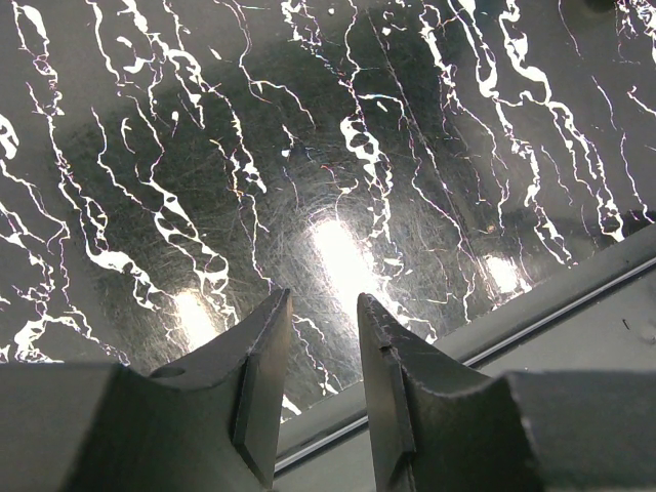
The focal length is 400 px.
Next, the distance between the surface at (x=113, y=58) and the surface at (x=210, y=46).
A: 3.8 centimeters
B: 1.0 centimeters
C: 2.0 centimeters
D: 7.4 centimeters
Answer: D
Next, the distance between the surface at (x=618, y=145) and the surface at (x=431, y=310).
A: 35.3 centimeters
B: 15.9 centimeters
C: 52.7 centimeters
D: 23.7 centimeters
Answer: D
Next, the distance between the surface at (x=187, y=183) and the surface at (x=27, y=71).
A: 8.2 centimeters
B: 14.2 centimeters
C: 4.7 centimeters
D: 24.7 centimeters
Answer: B
Tell me the distance between the camera and the surface at (x=210, y=46).
A: 31.6 centimeters
B: 67.6 centimeters
Answer: A
Estimate the distance from the camera to the surface at (x=27, y=71).
A: 18.5 centimeters
B: 29.6 centimeters
Answer: B
Give the depth of the surface at (x=187, y=183) relative to the camera.
A: 15.0 centimeters
B: 65.3 centimeters
C: 31.3 centimeters
Answer: C
The surface at (x=618, y=145) or the surface at (x=249, y=444), farther from camera?
A: the surface at (x=618, y=145)
B: the surface at (x=249, y=444)
Answer: A
The surface at (x=431, y=310) is how far from the camera?
A: 68.0 centimeters
B: 17.1 centimeters
C: 8.6 centimeters
D: 34.1 centimeters
Answer: D
